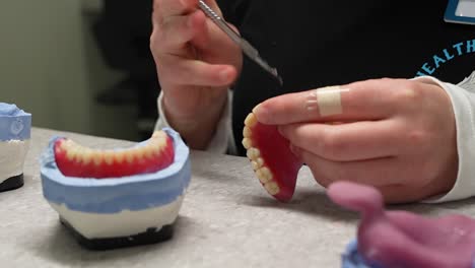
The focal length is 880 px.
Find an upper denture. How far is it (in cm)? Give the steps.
Pixel: (114, 158)
Endpoints: (56, 161), (174, 154)
Size in pixels = √((174 - 56)² + (161 - 154)²) = 118 px
Real size ≈ 6.0 cm
Depth = focal length × real size / size in pixels = 880 × 6.0 / 118 = 44.7 cm
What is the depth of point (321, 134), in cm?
49.2
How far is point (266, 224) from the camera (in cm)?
48.6
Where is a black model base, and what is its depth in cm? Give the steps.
Pixel: (123, 240)
Endpoints: (76, 240), (172, 236)
Size in pixels = √((172 - 76)² + (240 - 236)²) = 96 px
Real size ≈ 5.0 cm
Depth = focal length × real size / size in pixels = 880 × 5.0 / 96 = 45.8 cm
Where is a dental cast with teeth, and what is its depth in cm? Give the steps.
Pixel: (117, 189)
Endpoints: (43, 193), (187, 186)
Size in pixels = √((187 - 43)² + (193 - 186)²) = 144 px
Real size ≈ 7.3 cm
Depth = focal length × real size / size in pixels = 880 × 7.3 / 144 = 44.6 cm
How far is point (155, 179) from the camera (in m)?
0.44
